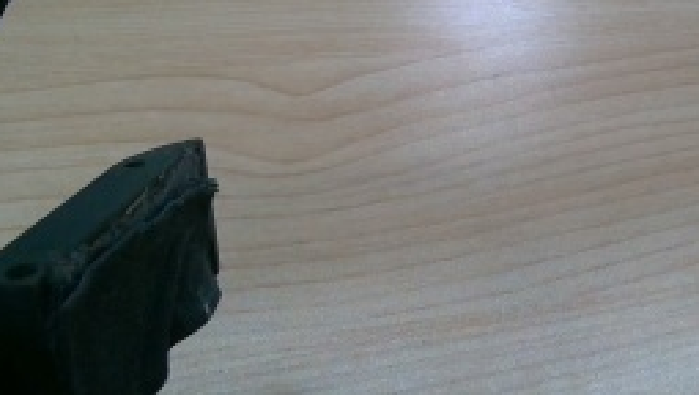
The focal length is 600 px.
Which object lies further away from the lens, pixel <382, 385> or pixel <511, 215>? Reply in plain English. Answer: pixel <511, 215>
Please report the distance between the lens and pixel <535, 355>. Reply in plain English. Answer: Depth: 0.121 m.
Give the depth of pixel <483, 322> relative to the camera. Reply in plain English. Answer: Its depth is about 0.127 m.
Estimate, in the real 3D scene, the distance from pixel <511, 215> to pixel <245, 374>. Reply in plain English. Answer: It comes to 0.069 m.
